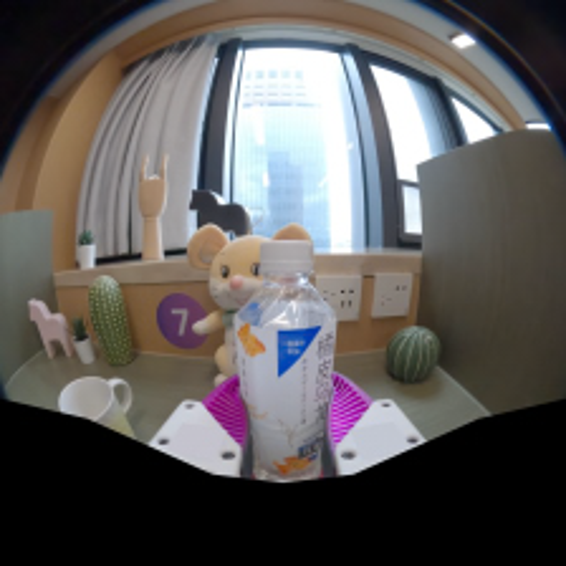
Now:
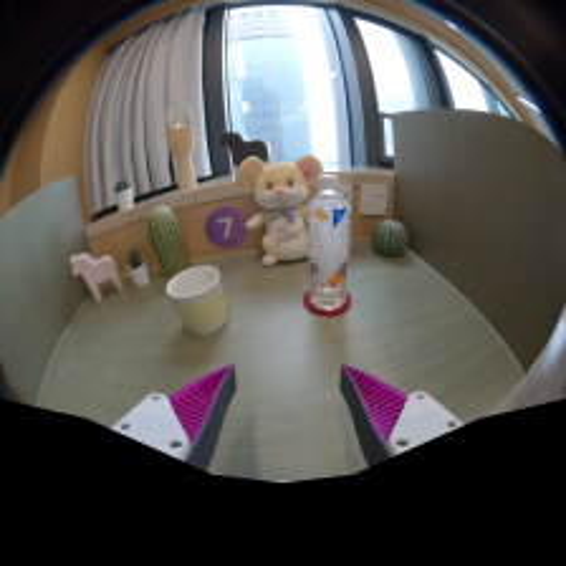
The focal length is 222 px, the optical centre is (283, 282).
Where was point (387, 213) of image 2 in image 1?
[410, 313]
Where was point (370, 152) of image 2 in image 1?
[387, 229]
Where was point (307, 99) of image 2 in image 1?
[318, 165]
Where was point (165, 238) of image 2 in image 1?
[106, 318]
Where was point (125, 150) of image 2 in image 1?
[110, 198]
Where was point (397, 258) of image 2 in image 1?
[421, 385]
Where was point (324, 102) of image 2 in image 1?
[338, 168]
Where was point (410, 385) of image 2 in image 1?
out of view
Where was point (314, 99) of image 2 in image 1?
[327, 165]
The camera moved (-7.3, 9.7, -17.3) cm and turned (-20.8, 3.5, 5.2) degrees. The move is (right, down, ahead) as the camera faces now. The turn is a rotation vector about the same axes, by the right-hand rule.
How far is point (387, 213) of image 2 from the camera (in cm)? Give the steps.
Same point in image 1: (410, 313)
Lens distortion: too large to triangulate
Depth ≈ 59.3 cm
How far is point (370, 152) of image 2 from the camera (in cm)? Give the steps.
Same point in image 1: (387, 229)
Lens distortion: too large to triangulate
Depth ≈ 96.0 cm
